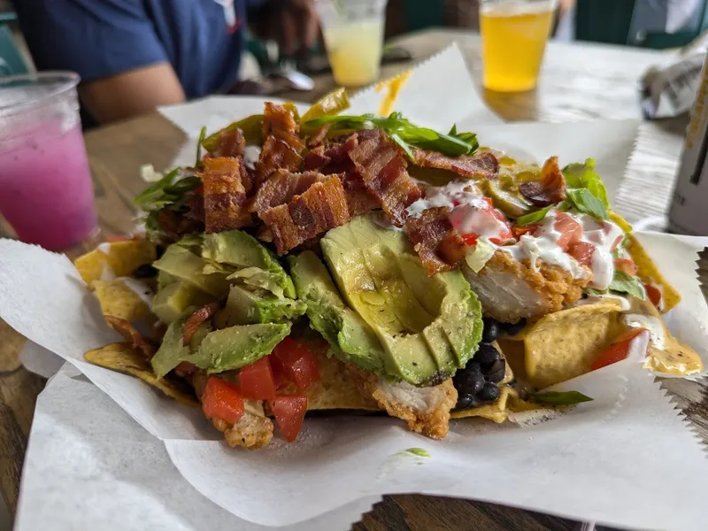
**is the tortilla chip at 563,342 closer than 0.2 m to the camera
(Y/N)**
N

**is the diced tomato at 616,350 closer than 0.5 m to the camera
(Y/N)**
Y

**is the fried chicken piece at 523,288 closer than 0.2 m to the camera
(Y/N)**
N

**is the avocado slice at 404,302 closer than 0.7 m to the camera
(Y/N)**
Y

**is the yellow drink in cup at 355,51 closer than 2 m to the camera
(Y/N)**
Y

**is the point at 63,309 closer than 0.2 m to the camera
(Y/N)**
N

